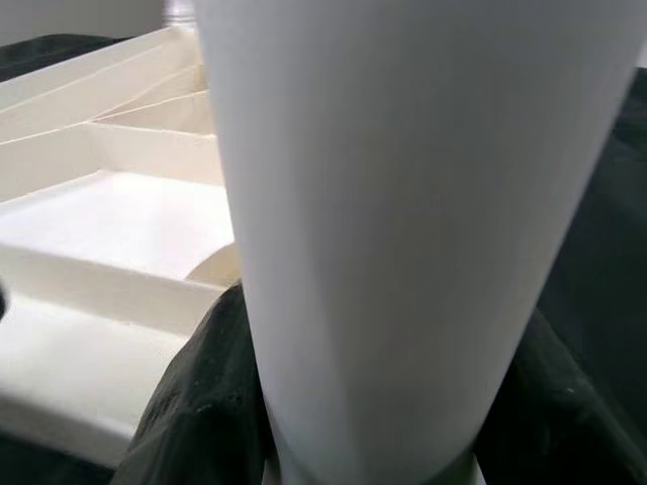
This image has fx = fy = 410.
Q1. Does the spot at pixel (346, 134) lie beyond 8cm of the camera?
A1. nope

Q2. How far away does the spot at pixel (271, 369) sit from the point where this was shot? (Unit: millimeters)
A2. 58mm

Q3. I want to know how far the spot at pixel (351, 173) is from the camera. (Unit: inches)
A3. 1.9in

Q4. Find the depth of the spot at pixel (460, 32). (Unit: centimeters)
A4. 4.0cm

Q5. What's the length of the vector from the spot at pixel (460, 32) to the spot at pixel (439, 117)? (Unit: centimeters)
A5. 0.8cm

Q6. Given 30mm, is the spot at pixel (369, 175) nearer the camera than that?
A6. nope

